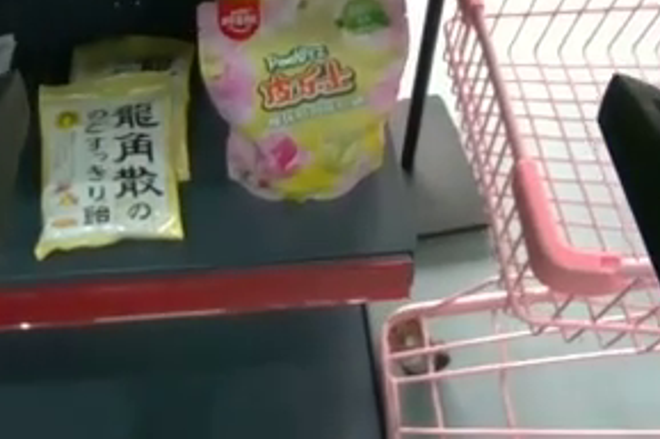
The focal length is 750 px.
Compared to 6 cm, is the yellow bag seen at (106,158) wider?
Yes.
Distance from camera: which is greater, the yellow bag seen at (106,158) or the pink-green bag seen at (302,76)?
Farther: the yellow bag
